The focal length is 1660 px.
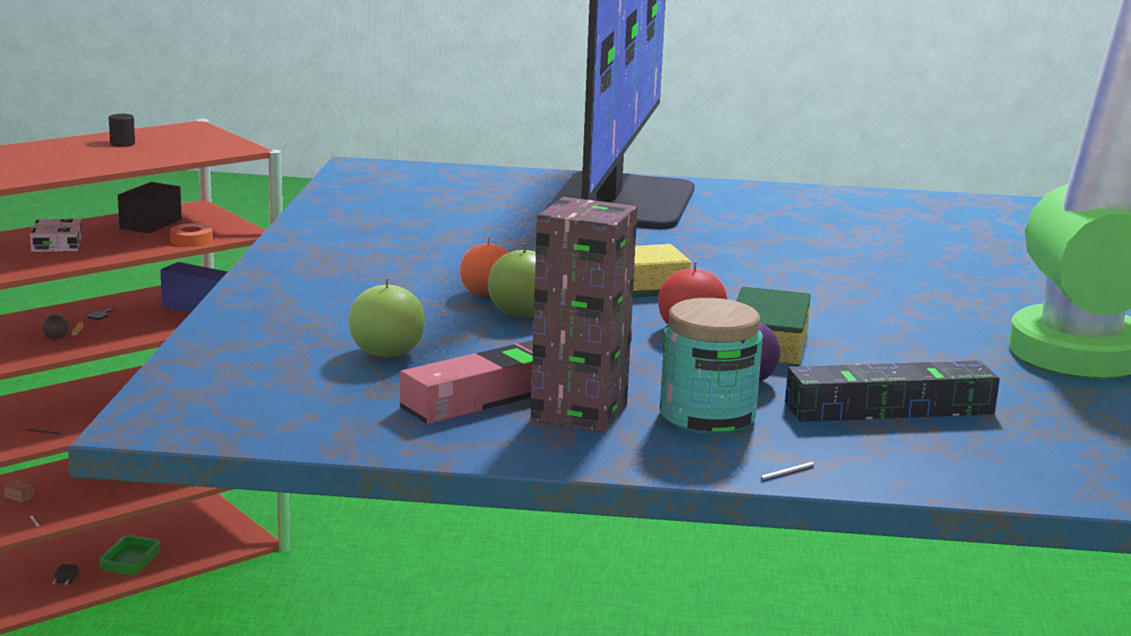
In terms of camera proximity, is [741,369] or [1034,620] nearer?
[741,369]

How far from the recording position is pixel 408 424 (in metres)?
1.48

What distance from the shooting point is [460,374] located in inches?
59.18

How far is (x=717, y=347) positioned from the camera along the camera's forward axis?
57.27 inches

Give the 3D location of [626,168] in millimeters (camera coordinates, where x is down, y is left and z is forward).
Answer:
(-456, -187, 5064)

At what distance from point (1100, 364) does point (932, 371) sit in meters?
0.21

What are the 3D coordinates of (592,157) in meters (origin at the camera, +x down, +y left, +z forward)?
(-0.184, -0.031, 1.905)

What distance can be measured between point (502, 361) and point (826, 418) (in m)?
0.30

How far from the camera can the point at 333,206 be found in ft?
6.99

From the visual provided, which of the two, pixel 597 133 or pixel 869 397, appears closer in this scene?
pixel 869 397

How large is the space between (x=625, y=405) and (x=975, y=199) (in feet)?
3.06

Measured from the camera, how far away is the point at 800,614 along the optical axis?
274.0cm

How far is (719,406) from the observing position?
57.95 inches

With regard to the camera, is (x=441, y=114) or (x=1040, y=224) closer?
(x=1040, y=224)

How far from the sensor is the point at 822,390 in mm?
1514

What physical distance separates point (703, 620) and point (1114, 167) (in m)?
1.31

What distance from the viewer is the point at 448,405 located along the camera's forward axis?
1.49 m
